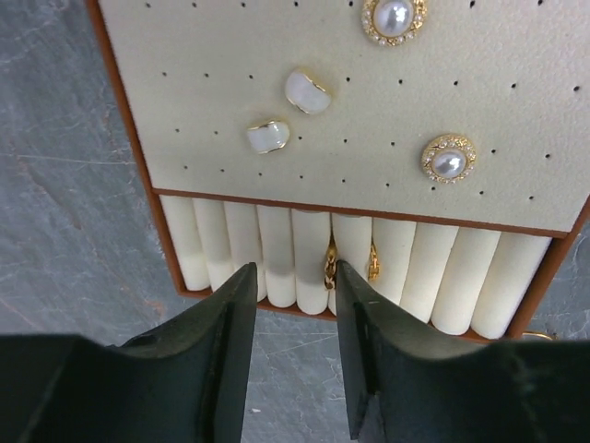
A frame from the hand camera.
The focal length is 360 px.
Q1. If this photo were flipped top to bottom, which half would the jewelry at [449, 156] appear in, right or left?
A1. right

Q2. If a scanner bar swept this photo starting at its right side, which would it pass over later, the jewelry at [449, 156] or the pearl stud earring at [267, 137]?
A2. the pearl stud earring

